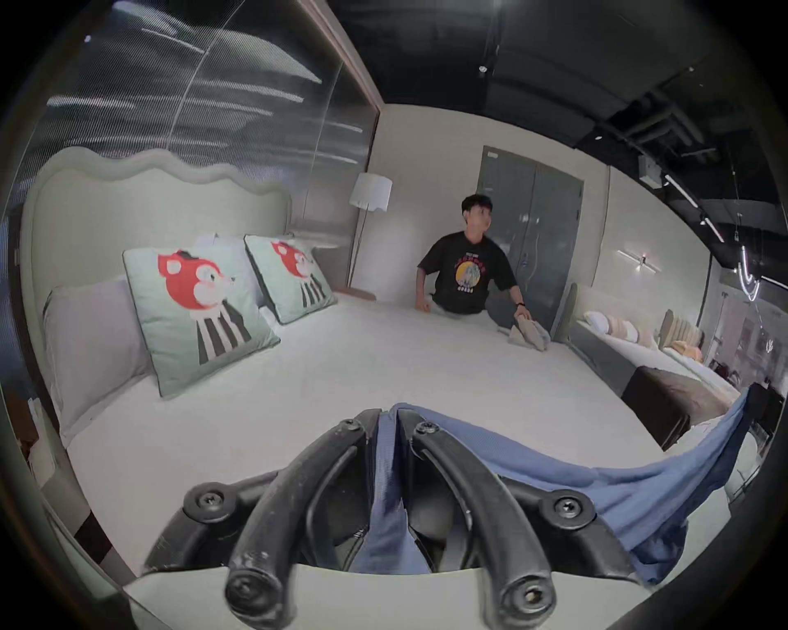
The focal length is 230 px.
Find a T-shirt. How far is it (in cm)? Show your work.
Pixel: (466, 265)
Endpoints: (439, 239), (486, 298)
Size in the image = sqrt((486 - 439)^2 + (298 - 239)^2) = 75 px
Actual size: about 51.2 cm
Depth = focal length * actual size / size in the image = 230 * 51.2 / 75 = 157.0 cm
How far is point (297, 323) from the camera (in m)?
0.877
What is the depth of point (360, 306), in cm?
123.2
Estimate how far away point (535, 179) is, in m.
2.238
